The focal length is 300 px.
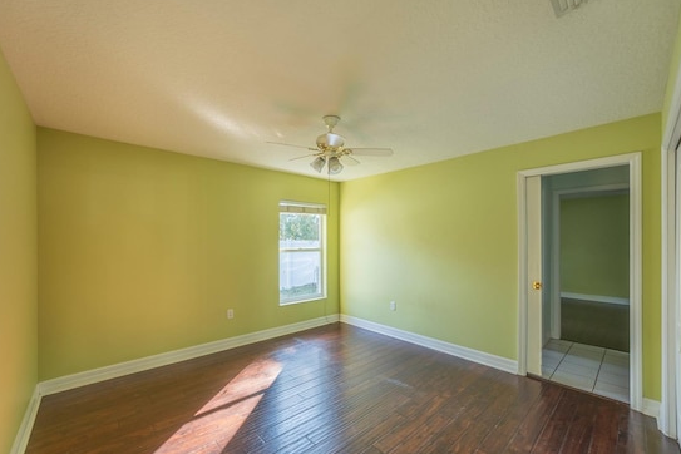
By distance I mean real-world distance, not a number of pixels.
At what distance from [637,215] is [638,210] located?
0.04m

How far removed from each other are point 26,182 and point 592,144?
4.84 metres

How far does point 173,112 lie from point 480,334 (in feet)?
12.6

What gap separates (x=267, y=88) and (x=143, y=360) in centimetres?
313

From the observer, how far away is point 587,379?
2.97m

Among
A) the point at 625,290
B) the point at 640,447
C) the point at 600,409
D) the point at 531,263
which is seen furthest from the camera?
the point at 625,290

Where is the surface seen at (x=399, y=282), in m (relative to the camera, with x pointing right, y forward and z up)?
(0.86, 4.33, -0.83)

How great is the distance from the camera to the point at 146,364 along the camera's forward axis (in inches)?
125

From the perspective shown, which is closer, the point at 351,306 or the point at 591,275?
the point at 351,306

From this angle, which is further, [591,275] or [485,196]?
[591,275]

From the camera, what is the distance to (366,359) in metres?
3.50

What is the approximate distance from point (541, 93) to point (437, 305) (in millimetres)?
2609

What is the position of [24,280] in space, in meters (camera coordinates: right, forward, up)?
(-2.40, 2.21, -0.41)

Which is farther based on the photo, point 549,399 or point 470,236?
point 470,236

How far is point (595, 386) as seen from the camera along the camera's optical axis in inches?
111

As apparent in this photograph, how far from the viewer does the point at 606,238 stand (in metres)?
6.76

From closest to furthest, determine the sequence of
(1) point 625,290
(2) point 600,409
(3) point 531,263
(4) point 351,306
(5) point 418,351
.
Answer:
(2) point 600,409 < (3) point 531,263 < (5) point 418,351 < (4) point 351,306 < (1) point 625,290

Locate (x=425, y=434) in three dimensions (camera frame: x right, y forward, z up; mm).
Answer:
(627, 2123, -1536)

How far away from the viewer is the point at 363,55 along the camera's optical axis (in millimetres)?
1734

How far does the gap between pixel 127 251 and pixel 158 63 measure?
7.26ft

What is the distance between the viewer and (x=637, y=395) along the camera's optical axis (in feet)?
8.00

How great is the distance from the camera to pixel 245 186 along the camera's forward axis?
13.5 feet

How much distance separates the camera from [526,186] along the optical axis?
3.21 meters
